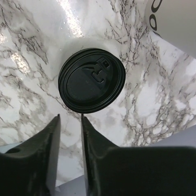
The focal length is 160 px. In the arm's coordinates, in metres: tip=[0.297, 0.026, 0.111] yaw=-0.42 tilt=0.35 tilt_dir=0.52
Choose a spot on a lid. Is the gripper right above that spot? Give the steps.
Lid: pixel (91, 80)
Going straight down, the gripper lands at: (60, 84)
Offset right in the image ~ 0.044 m
Offset up in the image ~ -0.003 m
Image right, in the arm's axes = (cos(yaw), sin(yaw)) = (cos(-0.42), sin(-0.42)) = (0.913, -0.408)
Image up, in the arm's axes = (-sin(yaw), cos(yaw)) = (0.408, 0.913)
Move = offset right * image right + offset up * image up = 0.044 * (0.913, -0.408) + (-0.003) * (0.408, 0.913) = (0.039, -0.021) m
Goal = tip + move = (0.297, 0.026) + (0.039, -0.021) = (0.336, 0.005) m
Distance to move = sqrt(0.039**2 + (-0.021)**2) = 0.044 m
Lined up (within 0.02 m)? 0.044 >= 0.02, so no
